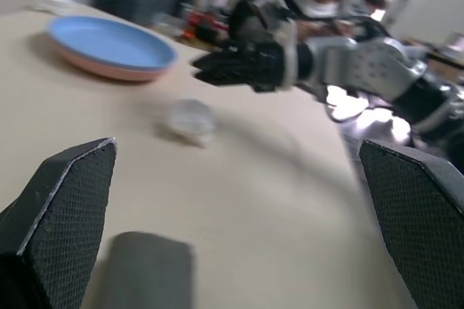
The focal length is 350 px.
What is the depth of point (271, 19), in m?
0.40
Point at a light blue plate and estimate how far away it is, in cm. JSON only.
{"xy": [111, 43], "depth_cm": 57.9}
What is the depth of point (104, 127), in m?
0.37
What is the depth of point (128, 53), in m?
0.56
